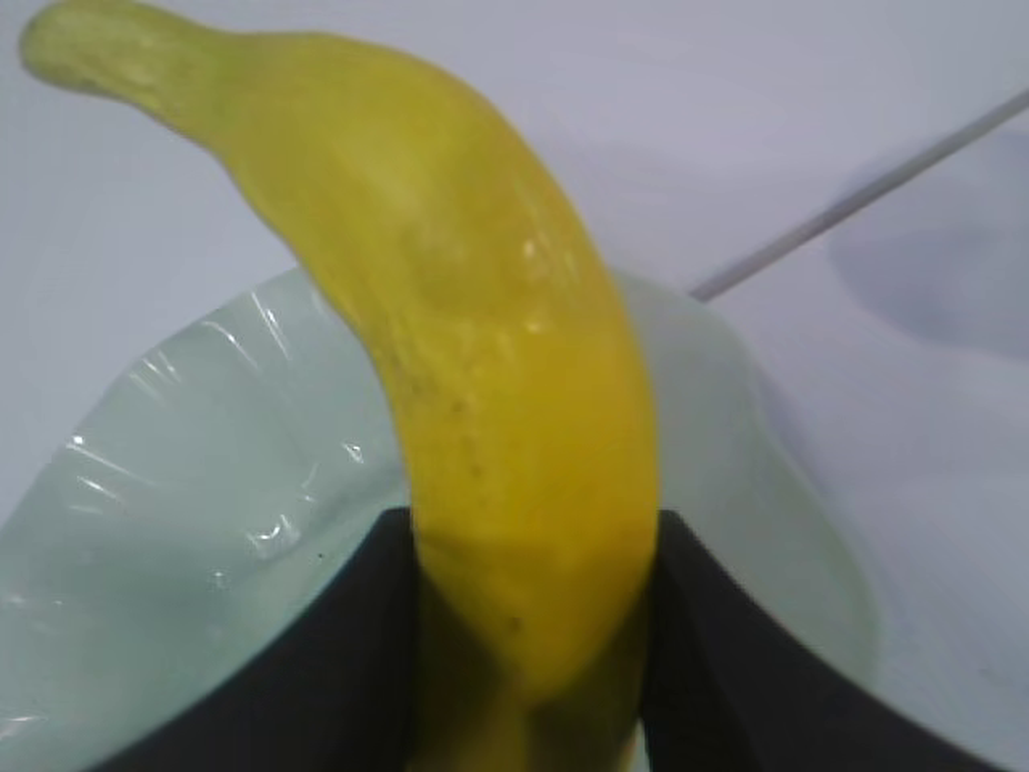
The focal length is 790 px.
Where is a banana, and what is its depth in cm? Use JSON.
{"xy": [426, 221], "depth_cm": 9.1}
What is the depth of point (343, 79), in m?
0.096
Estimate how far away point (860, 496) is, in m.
0.214
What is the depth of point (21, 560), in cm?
21.6
